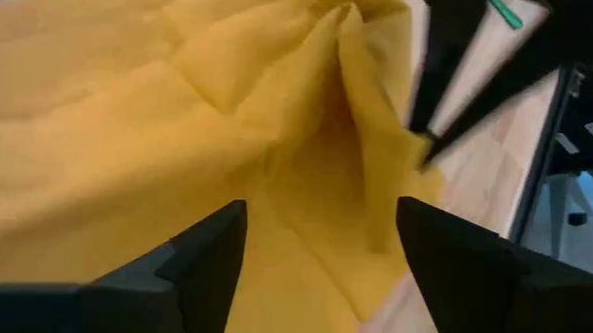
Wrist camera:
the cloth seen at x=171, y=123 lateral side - left
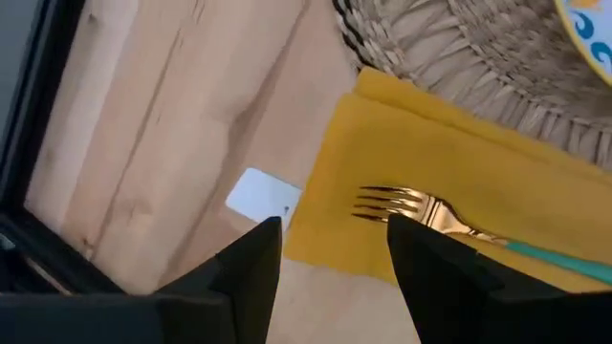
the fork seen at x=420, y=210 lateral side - right
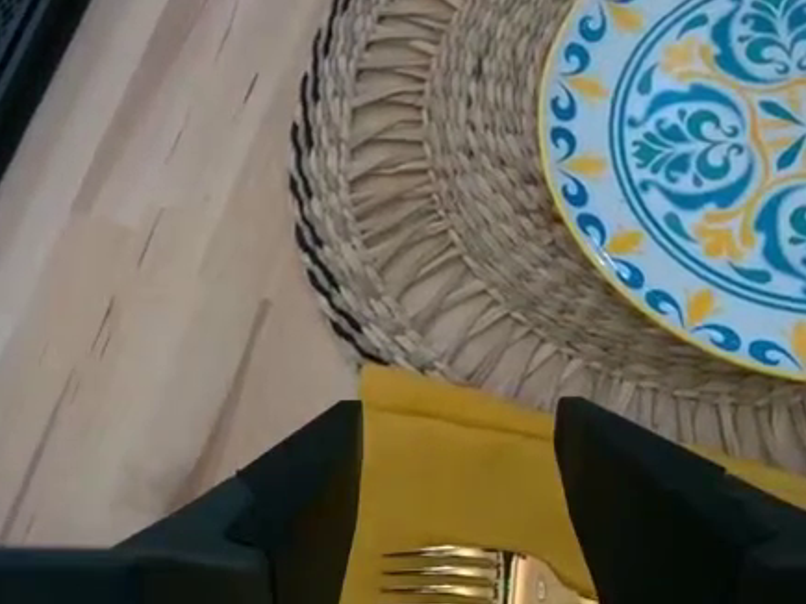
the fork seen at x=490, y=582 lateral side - right
